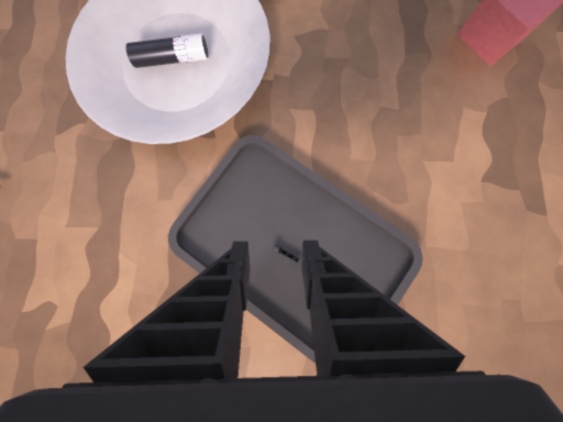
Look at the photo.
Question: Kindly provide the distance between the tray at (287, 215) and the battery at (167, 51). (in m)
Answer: ~0.185 m

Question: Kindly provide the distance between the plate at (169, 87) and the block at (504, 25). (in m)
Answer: ~0.296 m

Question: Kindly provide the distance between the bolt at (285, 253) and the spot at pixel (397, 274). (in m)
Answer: ~0.095 m

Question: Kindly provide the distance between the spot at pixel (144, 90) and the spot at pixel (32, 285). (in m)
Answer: ~0.204 m

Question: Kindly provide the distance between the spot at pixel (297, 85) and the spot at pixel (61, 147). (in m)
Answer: ~0.235 m

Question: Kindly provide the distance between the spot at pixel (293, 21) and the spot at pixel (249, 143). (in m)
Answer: ~0.140 m

